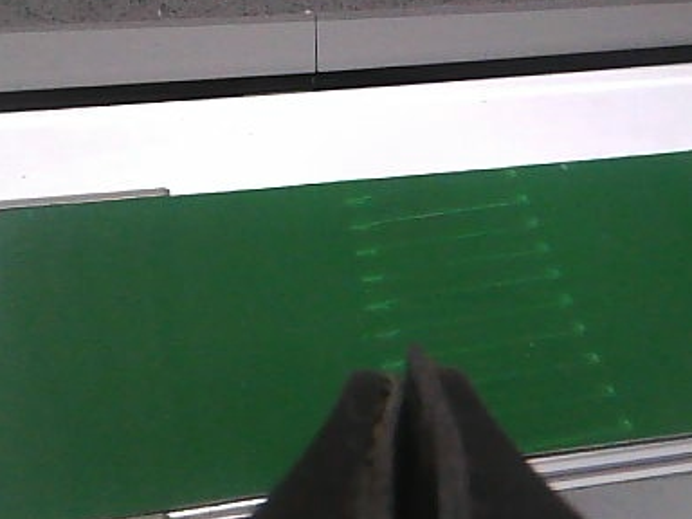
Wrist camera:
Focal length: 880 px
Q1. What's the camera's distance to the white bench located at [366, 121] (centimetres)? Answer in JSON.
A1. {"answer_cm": 53.8}

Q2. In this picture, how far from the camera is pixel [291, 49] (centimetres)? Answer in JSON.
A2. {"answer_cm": 54.5}

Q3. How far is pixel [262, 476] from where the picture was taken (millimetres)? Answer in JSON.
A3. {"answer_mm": 292}

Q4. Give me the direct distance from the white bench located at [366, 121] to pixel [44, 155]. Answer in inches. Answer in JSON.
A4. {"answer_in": 7.4}

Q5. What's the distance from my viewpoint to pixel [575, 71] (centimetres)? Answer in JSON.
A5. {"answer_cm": 58.2}

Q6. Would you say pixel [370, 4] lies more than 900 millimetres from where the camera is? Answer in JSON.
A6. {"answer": false}

